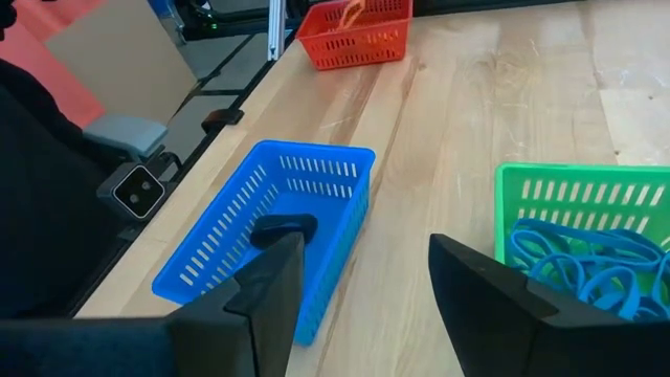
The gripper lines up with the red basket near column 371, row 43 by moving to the right.
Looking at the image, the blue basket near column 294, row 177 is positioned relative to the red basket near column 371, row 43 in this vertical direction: down.
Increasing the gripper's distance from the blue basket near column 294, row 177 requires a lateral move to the right.
